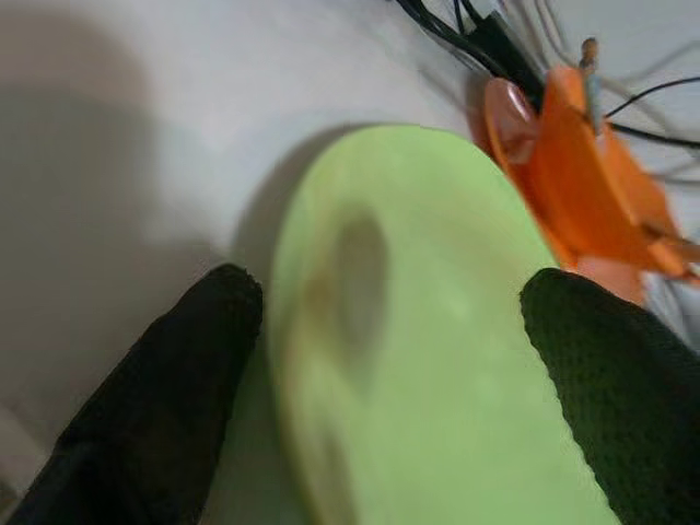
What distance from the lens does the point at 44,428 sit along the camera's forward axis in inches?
3.05

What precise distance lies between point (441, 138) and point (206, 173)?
0.12 m

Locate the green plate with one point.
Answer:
[438, 361]

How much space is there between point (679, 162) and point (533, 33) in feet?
0.68

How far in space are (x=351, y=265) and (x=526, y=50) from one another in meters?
0.39

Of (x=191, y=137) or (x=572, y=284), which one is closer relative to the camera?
(x=572, y=284)

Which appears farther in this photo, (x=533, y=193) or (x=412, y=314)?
(x=533, y=193)

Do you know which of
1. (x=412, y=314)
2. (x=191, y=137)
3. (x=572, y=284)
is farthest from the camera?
(x=412, y=314)

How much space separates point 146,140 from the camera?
11.7 cm

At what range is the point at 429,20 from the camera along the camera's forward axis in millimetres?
337

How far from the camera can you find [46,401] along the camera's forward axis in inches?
3.11

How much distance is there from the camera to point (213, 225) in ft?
0.40

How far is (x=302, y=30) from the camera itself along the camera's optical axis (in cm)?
20.4

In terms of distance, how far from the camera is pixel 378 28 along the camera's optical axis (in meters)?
0.27

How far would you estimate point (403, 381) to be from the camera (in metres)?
0.14

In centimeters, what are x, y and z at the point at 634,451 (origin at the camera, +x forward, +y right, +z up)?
(6.6, 4.2, -2.7)

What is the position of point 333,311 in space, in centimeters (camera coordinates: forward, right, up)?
(12.7, -0.6, -1.2)

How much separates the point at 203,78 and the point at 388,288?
0.301 feet
